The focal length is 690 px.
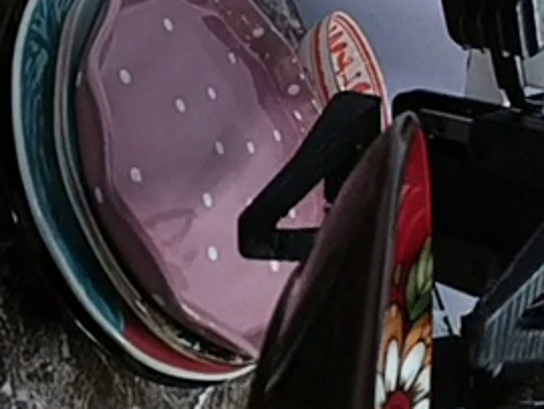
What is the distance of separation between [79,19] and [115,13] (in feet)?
0.049

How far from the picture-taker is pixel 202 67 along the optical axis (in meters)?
0.333

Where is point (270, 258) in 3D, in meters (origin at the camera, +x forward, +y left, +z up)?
(0.228, 0.000, -0.018)

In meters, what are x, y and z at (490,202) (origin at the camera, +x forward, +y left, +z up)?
(0.239, -0.078, 0.001)

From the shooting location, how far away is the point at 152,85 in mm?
296

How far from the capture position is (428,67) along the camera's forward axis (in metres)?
0.663

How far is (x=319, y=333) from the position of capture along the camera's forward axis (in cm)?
7.4

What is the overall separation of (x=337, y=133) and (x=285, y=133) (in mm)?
145

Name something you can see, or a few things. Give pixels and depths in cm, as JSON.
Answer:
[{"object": "plate", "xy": [355, 391], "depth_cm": 6.7}]

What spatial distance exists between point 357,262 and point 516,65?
0.180 m

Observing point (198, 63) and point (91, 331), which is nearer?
point (91, 331)

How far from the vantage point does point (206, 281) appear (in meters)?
0.284

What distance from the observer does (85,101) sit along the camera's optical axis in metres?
0.247

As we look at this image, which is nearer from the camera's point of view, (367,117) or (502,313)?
(502,313)

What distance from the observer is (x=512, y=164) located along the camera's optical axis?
224 millimetres

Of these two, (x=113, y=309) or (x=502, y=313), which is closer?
(x=502, y=313)

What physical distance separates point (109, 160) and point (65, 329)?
8.0cm

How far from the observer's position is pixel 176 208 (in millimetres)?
286
